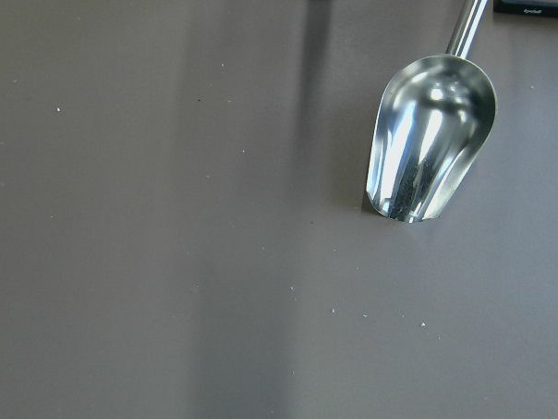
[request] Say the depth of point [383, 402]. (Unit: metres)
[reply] Roughly 0.384 metres from the viewpoint.
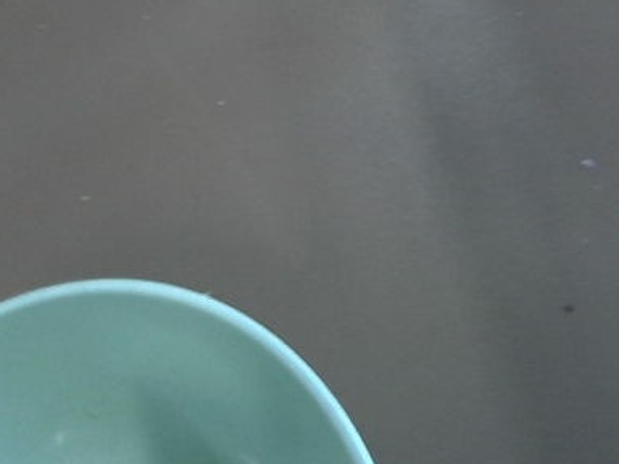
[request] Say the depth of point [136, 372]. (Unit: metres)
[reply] Roughly 0.195 metres from the viewpoint.
